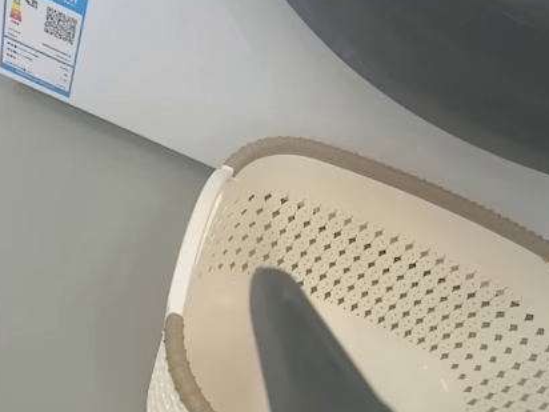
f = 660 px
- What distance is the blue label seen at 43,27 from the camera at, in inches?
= 18.1
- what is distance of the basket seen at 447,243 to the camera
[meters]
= 0.474
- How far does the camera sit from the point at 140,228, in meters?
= 0.499
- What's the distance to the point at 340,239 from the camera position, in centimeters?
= 48.4
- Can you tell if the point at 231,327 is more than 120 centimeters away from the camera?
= no
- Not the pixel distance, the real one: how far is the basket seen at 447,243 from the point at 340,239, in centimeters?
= 6.9
